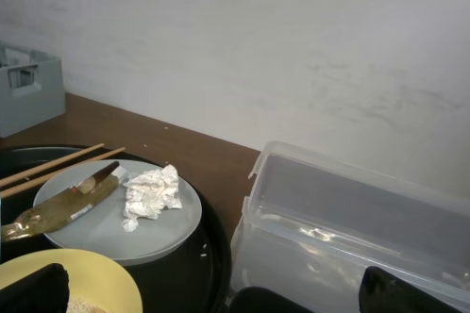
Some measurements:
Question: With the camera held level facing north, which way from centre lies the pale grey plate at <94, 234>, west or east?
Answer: west

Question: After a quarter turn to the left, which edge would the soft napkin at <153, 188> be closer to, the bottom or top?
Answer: bottom

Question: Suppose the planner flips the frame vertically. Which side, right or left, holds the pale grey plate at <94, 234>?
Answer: left

